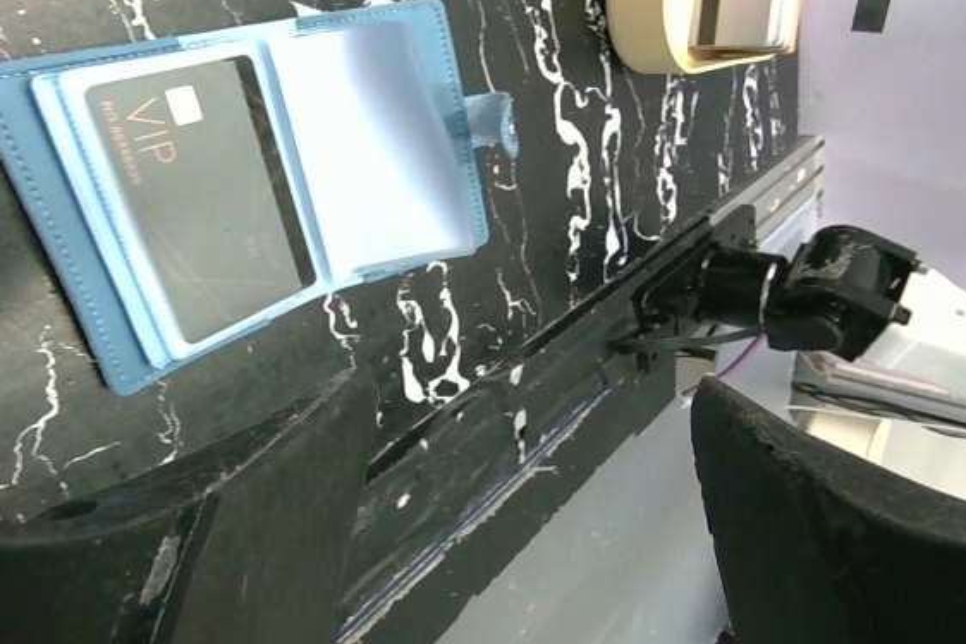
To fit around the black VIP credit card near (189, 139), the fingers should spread 5.2 cm.
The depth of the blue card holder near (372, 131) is 24.8 cm.
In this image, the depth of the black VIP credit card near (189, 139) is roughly 21.2 cm.
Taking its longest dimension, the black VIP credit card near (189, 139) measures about 8.4 cm.
